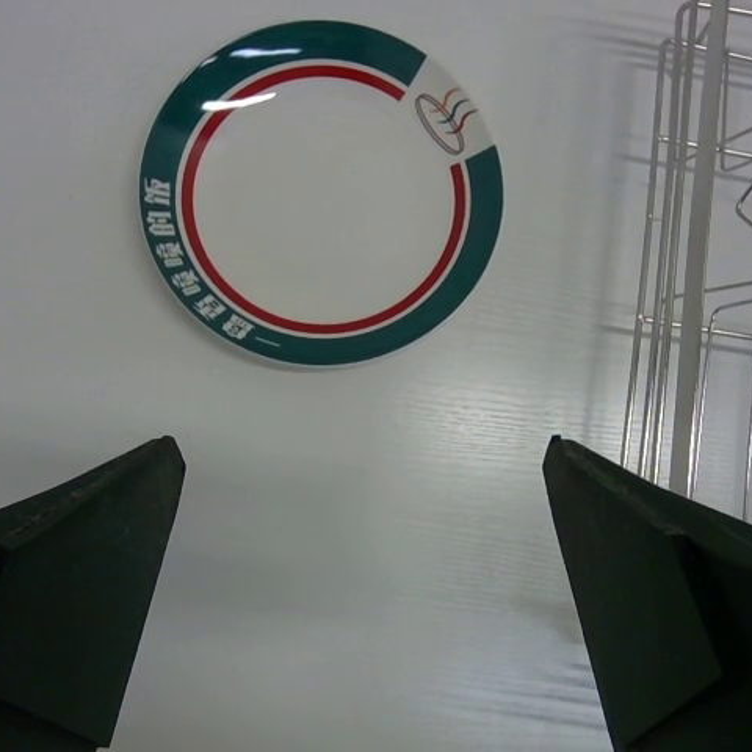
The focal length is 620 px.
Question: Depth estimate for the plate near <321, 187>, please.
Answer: roughly 350 mm

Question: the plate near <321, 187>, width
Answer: roughly 198 mm

